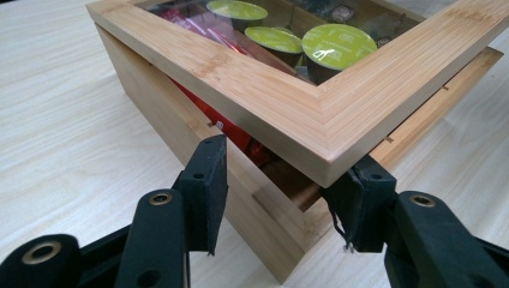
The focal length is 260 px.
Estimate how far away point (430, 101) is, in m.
0.163
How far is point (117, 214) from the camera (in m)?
0.187
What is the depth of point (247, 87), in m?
0.091
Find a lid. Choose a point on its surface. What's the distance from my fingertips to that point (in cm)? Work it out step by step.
Where the fingertips would meet: pixel (276, 161), depth ≈ 11.4 cm
Lid: pixel (337, 45), depth ≈ 18.7 cm
Forward = object depth − fingertip depth = 18.7 − 11.4 = 7.3 cm
Right of the fingertips ≈ 5.0 cm
Down from the fingertips ≈ -7.9 cm
Straight-line distance = √(forward² + right² + down²) = √(7.3² + 5.0² + (-7.9)²) = 11.9 cm
